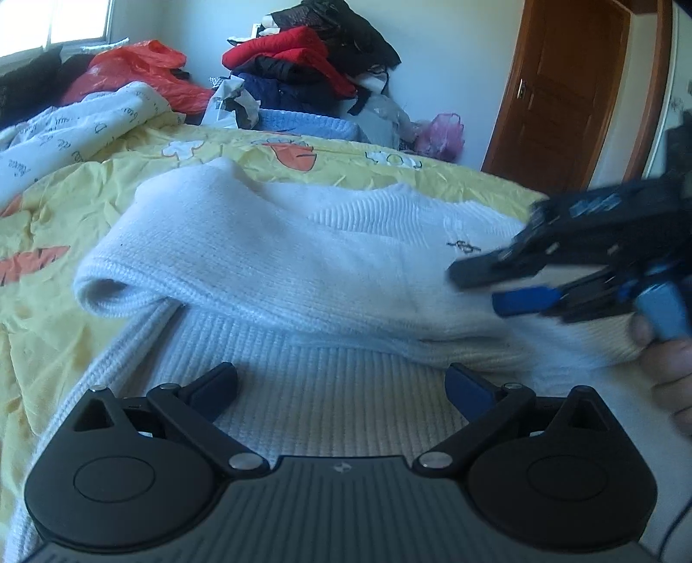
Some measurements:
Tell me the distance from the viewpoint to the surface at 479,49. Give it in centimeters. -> 154.8 cm
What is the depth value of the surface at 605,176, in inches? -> 65.7 in
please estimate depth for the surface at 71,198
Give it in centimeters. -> 24.4 cm
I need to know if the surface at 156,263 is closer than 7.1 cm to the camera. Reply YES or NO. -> NO
